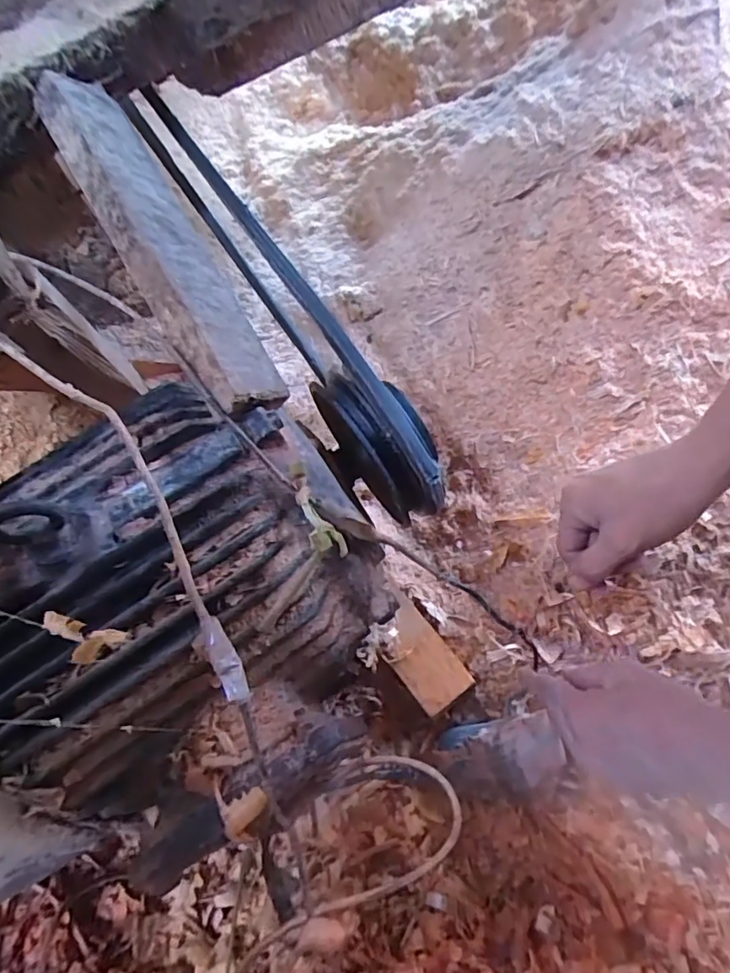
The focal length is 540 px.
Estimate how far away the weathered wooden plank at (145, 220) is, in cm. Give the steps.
Edges: (58, 75), (255, 404)
True size ~ 26.5 cm
Apparent size = sqrt((255 - 58)**2 + (404 - 75)**2) = 383 px
Distance from the camera = focal length * true size / apparent size = 540 * 26.5 / 383 = 37.4 cm
